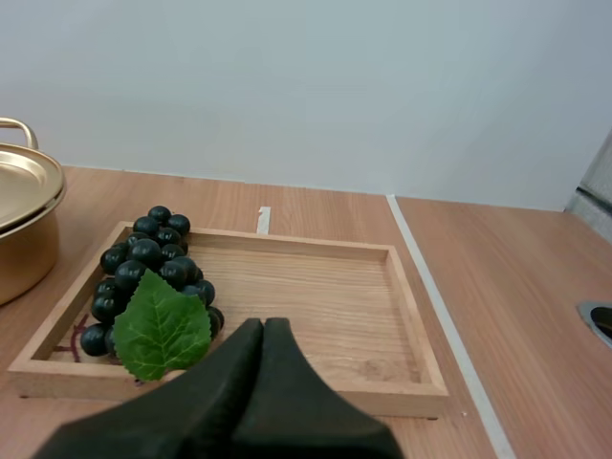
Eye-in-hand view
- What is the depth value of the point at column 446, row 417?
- 243 mm
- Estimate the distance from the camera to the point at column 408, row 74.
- 418 mm
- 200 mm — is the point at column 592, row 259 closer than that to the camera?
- no
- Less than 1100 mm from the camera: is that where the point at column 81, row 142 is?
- yes
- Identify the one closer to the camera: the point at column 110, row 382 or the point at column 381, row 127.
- the point at column 110, row 382
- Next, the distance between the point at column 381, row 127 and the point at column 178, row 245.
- 282 mm
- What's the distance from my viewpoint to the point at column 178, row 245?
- 303 mm
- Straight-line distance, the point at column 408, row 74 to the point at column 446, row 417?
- 350 mm
